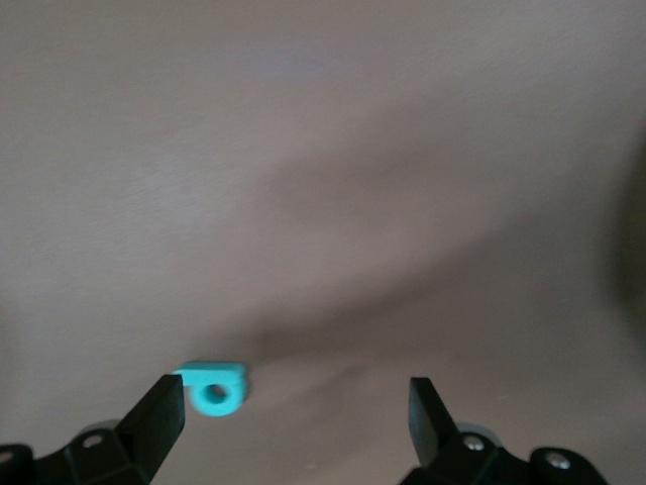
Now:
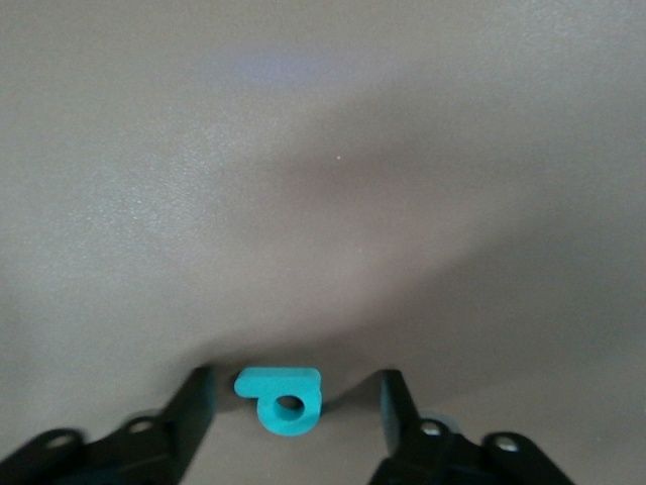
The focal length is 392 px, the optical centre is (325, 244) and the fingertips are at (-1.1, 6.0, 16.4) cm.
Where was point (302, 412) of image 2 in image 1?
[226, 397]
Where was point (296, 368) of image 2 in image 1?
[223, 363]
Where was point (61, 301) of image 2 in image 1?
[47, 302]
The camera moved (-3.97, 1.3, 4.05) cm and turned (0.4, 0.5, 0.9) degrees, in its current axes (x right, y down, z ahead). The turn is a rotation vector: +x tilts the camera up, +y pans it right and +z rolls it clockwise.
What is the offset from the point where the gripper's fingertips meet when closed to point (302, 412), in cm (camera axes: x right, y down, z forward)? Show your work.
Match in image 1: (226, 397)
Lens distortion: small
Without the rotation = (226, 397) rotated by (-0.4, -0.5, -0.9) degrees = (225, 402)
Shift in x = 225 - 302 = -77 px
Pixels from centre = 225 - 325 = -100 px
Depth = (focal length * move right - pixels from centre * move ahead) / shift = (392 * (-3.97) - (-100) * 4.05) / (-77) = (-1556.24 - (-405)) / (-77) = -1151.24 / (-77) = 15.0 cm
Right of the camera = (x - centre x) * depth / focal length = (302 - 325) * 15.0 / 392 = -0.9 cm
Down from the camera = (y - centre y) * depth / focal length = (412 - 244) * 15.0 / 392 = 6.4 cm
From the fingertips = (right, down, depth) - fingertips = (-0.9, 6.4, 15.0) - (-1.1, 6.0, 16.4) = (0.2, 0.4, -1.4) cm
If I closed now, would that point be between the fingertips? yes
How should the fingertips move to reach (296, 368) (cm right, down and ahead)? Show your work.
Match in image 1: (223, 363)
Lens distortion: small
Without the rotation = (223, 363) rotated by (-0.4, -0.5, -0.9) degrees = (221, 368)
Shift in x = 221 - 296 = -75 px
Pixels from centre = 221 - 325 = -104 px
Depth = (focal length * move right - pixels from centre * move ahead) / shift = (392 * (-3.97) - (-104) * 4.05) / (-75) = (-1556.24 - (-421.2)) / (-75) = -1135.04 / (-75) = 15.1 cm
Right of the camera = (x - centre x) * depth / focal length = (296 - 325) * 15.1 / 392 = -1.1 cm
Down from the camera = (y - centre y) * depth / focal length = (368 - 244) * 15.1 / 392 = 4.8 cm
From the fingertips = (right, down, depth) - fingertips = (-1.1, 4.8, 15.1) - (-1.1, 6.0, 16.4) = (0.0, -1.2, -1.3) cm
If I closed now, would that point be between the fingertips? maybe
